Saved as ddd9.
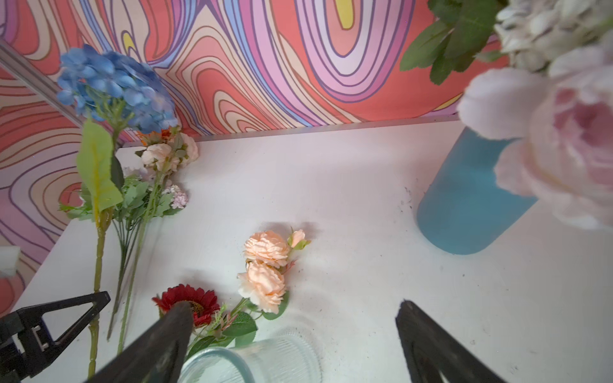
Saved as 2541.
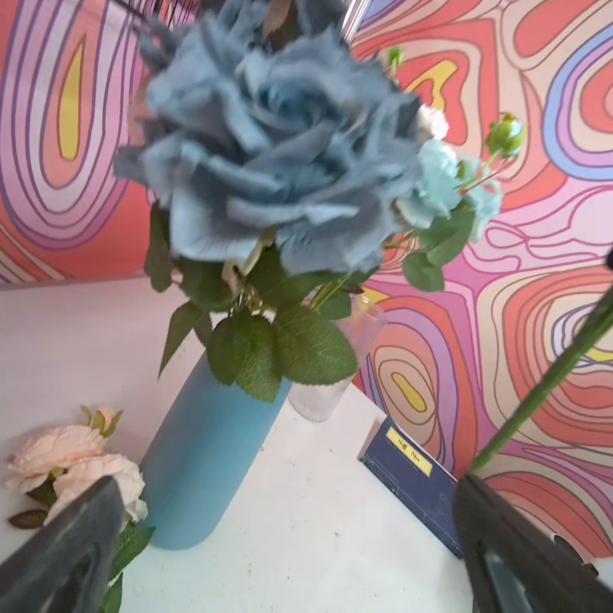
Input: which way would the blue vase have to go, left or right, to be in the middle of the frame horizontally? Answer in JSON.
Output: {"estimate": "right"}
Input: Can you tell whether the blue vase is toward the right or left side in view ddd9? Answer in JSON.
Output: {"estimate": "right"}
